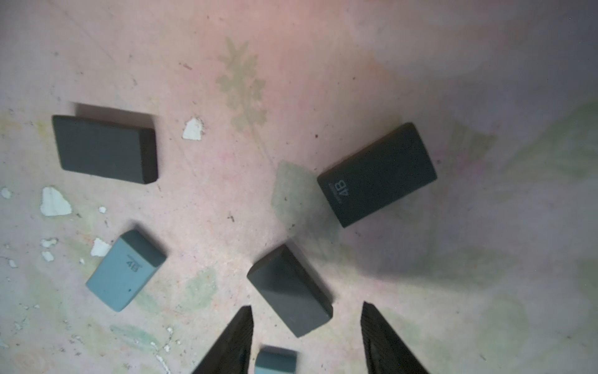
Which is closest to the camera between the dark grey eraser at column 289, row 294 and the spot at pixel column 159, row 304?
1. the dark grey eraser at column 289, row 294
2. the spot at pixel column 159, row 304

1

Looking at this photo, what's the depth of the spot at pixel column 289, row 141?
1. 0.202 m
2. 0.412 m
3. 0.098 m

3

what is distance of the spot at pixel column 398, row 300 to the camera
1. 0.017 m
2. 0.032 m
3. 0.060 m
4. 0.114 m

4

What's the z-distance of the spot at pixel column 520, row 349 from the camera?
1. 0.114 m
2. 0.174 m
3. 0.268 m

1

